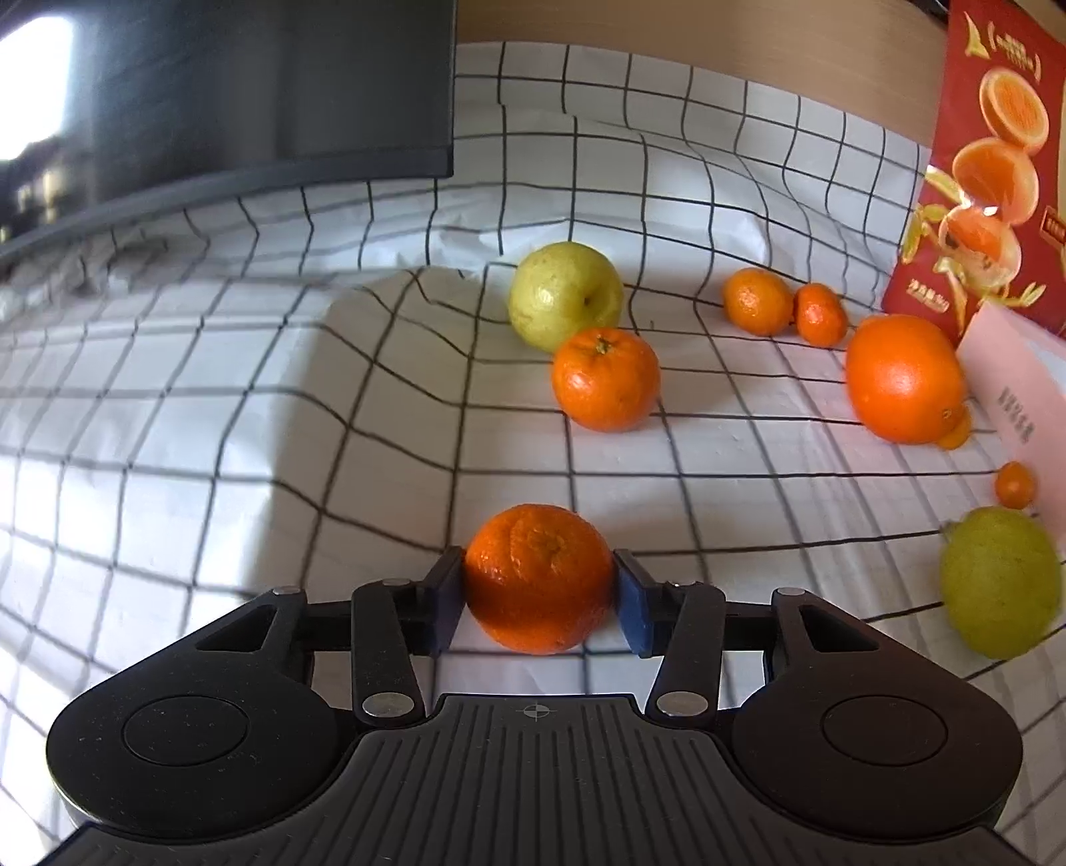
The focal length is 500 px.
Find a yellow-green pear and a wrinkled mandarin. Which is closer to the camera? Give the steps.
Yellow-green pear: at (567, 304), depth ~ 22.6 cm
Wrinkled mandarin: at (540, 580), depth ~ 12.3 cm
Comparison: 12.3 < 22.6
Answer: wrinkled mandarin
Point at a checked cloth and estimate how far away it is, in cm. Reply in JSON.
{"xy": [200, 414], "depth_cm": 16.1}
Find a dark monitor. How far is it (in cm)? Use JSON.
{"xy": [267, 87], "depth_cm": 18.2}
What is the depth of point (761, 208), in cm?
30.0
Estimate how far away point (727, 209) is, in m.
0.29
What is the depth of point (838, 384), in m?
0.27
